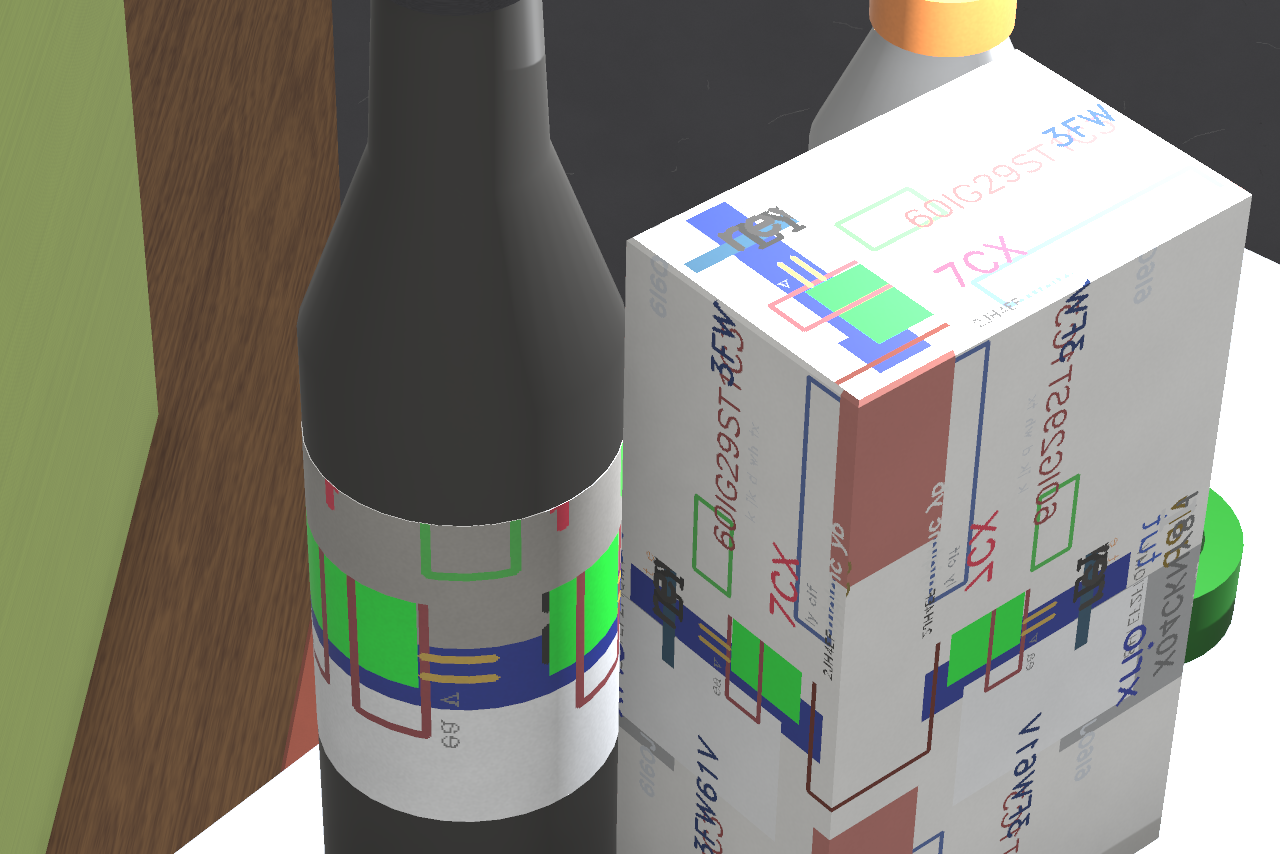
Give me the depth of the box near (922, 483). Roughly 65.4 centimeters.
Need to know if the spot at pixel (579, 68) is further from the camera than the spot at pixel (482, 764). yes
So how far away from us is the spot at pixel (1057, 446) in this picture? That's 67.7 centimeters.
i need the depth for the spot at pixel (709, 805) Close to 72.4 centimeters.
Which one is less deep in the scene, the spot at pixel (242, 786) or the spot at pixel (711, 524)? It's the spot at pixel (711, 524).
From this vantage point, how far off is the spot at pixel (619, 562)? Estimated at 71.6 centimeters.
